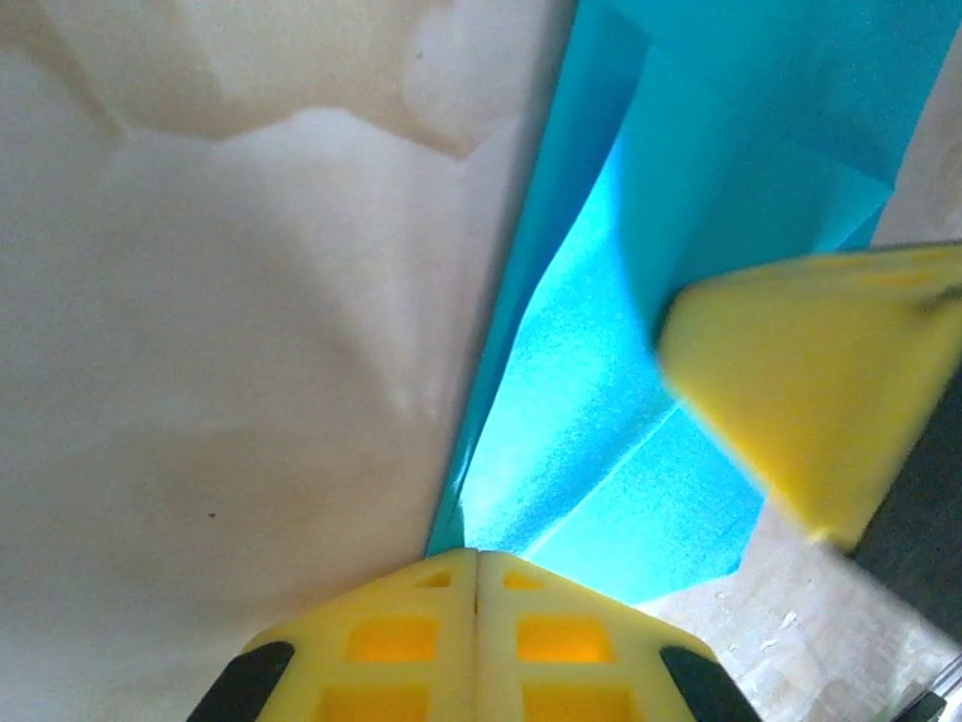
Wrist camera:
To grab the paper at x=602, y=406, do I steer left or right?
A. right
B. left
A. right
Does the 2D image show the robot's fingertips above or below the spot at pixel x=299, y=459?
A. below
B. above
A. below
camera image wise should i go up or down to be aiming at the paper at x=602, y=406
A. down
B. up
B. up
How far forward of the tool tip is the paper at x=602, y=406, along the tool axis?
1.4 cm.
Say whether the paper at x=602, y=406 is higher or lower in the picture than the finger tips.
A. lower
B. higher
B. higher
